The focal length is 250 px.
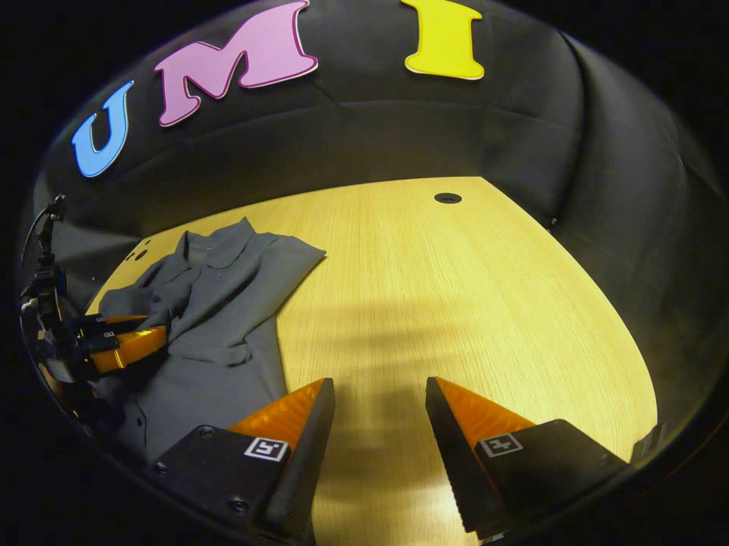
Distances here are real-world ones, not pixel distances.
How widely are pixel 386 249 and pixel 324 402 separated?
268 mm

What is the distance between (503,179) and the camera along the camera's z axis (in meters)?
0.499

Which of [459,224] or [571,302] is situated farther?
[459,224]

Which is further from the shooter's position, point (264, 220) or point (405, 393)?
point (264, 220)

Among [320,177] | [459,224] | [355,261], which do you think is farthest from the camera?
[320,177]

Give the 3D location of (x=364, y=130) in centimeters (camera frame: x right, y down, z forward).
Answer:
(-0.2, -33.3, 42.3)

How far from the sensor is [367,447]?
0.147 meters

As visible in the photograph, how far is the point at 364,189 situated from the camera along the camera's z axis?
0.530 metres

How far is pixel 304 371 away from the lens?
0.694 ft

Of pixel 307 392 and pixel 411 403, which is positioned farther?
pixel 411 403

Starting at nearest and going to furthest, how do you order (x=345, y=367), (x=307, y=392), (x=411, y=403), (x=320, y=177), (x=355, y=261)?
(x=307, y=392), (x=411, y=403), (x=345, y=367), (x=355, y=261), (x=320, y=177)

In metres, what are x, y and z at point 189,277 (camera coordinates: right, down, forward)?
(-0.323, 0.008, 0.364)

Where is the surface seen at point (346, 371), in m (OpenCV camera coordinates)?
(-0.017, 0.103, 0.207)

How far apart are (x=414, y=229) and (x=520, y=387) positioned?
0.984ft

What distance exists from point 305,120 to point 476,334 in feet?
1.659

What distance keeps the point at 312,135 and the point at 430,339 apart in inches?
18.77

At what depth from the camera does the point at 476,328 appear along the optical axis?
22.2 cm

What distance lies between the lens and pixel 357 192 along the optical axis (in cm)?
52.2

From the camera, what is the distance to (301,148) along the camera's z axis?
446mm

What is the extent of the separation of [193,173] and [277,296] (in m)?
0.477

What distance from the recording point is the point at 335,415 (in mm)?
173

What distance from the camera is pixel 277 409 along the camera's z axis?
99 mm

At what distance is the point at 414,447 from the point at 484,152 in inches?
24.60
